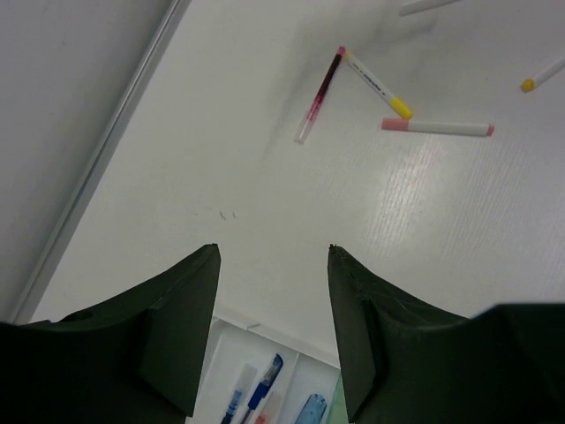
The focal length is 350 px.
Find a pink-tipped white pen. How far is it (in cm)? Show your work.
Location: (395, 124)
Opposite edges: (381, 124), (492, 130)
Apparent span = √((492 - 381)² + (130 - 124)²) = 111 px
Real span ≈ 12.2 cm
Distance from the camera = focal length × real span / apparent span = 350 × 12.2 / 111 = 38.5 cm
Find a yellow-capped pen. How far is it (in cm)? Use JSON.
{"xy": [399, 106], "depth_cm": 41.9}
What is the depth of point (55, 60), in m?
0.471
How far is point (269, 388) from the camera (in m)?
0.385
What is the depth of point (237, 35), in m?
0.517
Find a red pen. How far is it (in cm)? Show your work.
Location: (311, 115)
Opposite edges: (298, 141), (343, 47)
Apparent span = √((343 - 298)² + (141 - 47)²) = 104 px
Real span ≈ 14.3 cm
Distance from the camera = focal length × real span / apparent span = 350 × 14.3 / 104 = 48.1 cm
